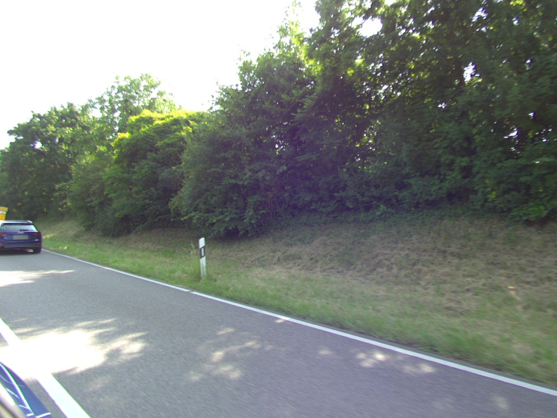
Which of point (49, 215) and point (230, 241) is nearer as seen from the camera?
point (230, 241)

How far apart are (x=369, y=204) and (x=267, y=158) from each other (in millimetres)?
4346

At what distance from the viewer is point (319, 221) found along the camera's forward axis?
12.9m

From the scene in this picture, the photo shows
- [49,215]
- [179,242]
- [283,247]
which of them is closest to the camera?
[283,247]

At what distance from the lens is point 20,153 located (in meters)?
35.1

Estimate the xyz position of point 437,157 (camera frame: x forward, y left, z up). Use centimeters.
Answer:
(974, -447, 141)

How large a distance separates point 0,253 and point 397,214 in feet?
50.9

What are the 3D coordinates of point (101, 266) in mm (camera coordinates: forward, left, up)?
(12160, 5882, -1883)

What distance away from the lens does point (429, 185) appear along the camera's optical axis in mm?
10023

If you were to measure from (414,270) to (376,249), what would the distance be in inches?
62.0

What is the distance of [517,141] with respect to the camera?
8264 millimetres

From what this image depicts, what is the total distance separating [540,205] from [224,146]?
1036cm

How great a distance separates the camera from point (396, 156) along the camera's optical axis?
1201cm

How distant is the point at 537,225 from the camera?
7.82 meters

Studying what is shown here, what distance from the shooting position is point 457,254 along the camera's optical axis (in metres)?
8.15

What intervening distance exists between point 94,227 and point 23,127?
57.4 ft

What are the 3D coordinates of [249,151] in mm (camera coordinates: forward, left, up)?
(13790, 1111, 2178)

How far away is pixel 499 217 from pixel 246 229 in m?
8.35

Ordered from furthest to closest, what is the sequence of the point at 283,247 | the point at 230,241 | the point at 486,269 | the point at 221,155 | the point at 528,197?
the point at 230,241 > the point at 221,155 > the point at 283,247 > the point at 528,197 > the point at 486,269

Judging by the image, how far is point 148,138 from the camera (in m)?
17.6

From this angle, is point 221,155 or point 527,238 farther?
point 221,155

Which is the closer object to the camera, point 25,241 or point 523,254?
point 523,254

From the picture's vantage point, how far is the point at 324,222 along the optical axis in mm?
12565
